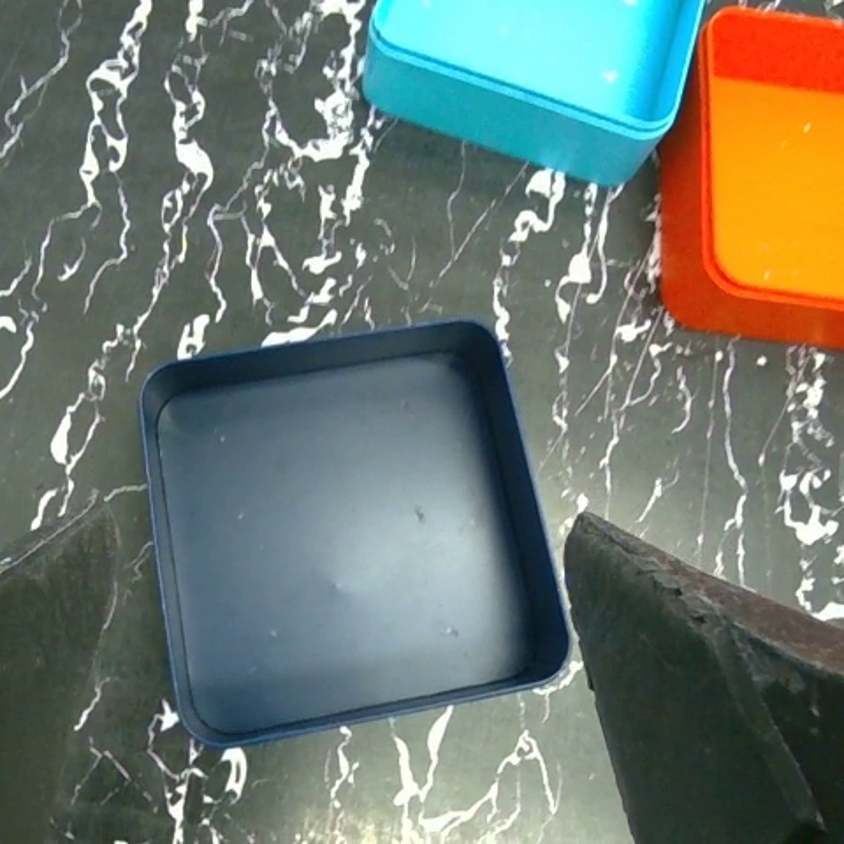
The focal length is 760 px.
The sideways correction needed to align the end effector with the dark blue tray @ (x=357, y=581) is 0.3 inches right.
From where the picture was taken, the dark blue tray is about 16.0 inches away.
